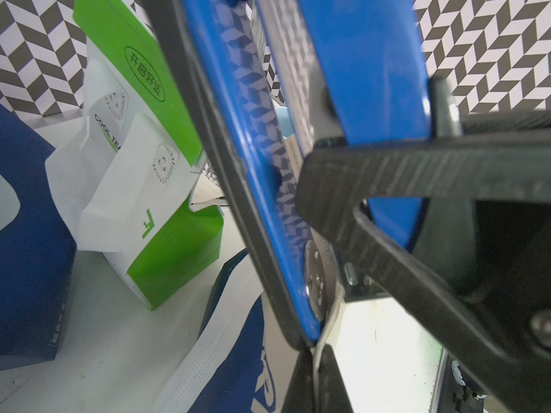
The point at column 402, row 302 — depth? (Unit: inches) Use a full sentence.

The estimated depth of the point at column 402, row 302 from the camera is 2 inches.

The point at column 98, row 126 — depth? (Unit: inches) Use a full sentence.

The estimated depth of the point at column 98, row 126 from the camera is 8 inches.

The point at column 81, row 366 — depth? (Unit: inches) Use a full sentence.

The estimated depth of the point at column 81, row 366 from the camera is 10 inches.

